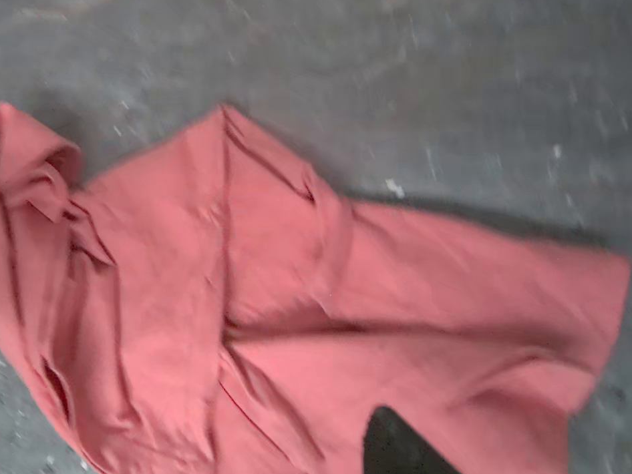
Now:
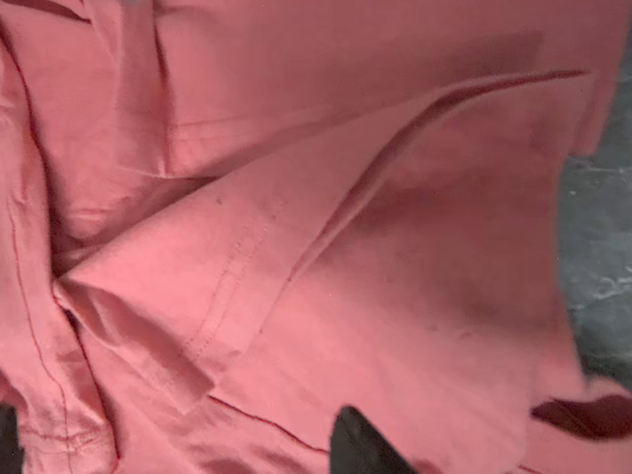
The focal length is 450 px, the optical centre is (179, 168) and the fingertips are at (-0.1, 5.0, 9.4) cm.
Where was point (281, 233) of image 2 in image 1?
[426, 384]
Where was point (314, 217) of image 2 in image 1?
[448, 383]
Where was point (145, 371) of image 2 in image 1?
[279, 433]
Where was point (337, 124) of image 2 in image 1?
[461, 337]
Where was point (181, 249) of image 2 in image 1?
[339, 364]
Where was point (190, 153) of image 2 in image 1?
[349, 308]
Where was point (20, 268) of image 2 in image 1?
[194, 324]
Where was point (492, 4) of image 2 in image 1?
[546, 312]
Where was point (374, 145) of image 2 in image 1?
[491, 361]
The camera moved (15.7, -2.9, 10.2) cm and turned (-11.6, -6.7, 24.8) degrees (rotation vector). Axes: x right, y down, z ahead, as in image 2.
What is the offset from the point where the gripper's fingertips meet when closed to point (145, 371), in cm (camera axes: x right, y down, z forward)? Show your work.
In image 1: (279, 433)
Lens distortion: small
Corrected for the turn = (279, 433) rotated by (11.6, 6.7, -24.8) degrees = (405, 261)
Disparity in x = 405 − 145 = 260 px
Pixels from centre = 405 − 179 = 226 px
Depth = (focal length × move right − pixels from centre × move ahead) ÷ disparity = (450 × 15.7 − 226 × 10.2) ÷ 260 = (7065 − 2305.2) ÷ 260 = 4759.8 ÷ 260 = 18.3 cm
Right of the camera ≈ -1.3 cm
Down from the camera ≈ 7.7 cm
From the fingertips = (right, down, depth) − fingertips = (-1.3, 7.7, 18.3) − (-0.1, 5.0, 9.4) = (-1.2, 2.7, 8.9) cm
If I closed now, would that point be between the fingertips? no
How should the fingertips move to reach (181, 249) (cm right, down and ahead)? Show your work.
In image 1: (339, 364)
Lens distortion: small
Corrected for the turn = (339, 364) rotated by (11.6, 6.7, -24.8) degrees = (440, 179)
Disparity in x = 440 − 181 = 259 px
Pixels from centre = 440 − 179 = 261 px
Depth = (focal length × move right − pixels from centre × move ahead) ÷ disparity = (450 × 15.7 − 261 × 10.2) ÷ 259 = (7065 − 2662.2) ÷ 259 = 4402.8 ÷ 259 = 17.0 cm
Right of the camera ≈ 0.1 cm
Down from the camera ≈ 2.9 cm
From the fingertips = (right, down, depth) − fingertips = (0.1, 2.9, 17.0) − (-0.1, 5.0, 9.4) = (0.2, -2.1, 7.6) cm
If I closed now, would that point be between the fingertips? no
